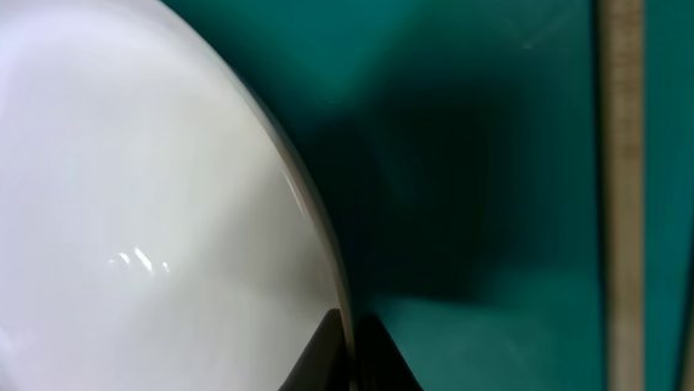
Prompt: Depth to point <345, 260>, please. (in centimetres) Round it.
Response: roughly 11 cm

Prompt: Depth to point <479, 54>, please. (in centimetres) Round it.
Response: roughly 9 cm

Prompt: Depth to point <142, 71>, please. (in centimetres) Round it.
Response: roughly 11 cm

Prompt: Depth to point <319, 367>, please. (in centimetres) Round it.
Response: roughly 7 cm

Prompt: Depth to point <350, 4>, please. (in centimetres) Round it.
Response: roughly 9 cm

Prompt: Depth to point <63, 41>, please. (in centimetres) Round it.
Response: roughly 11 cm

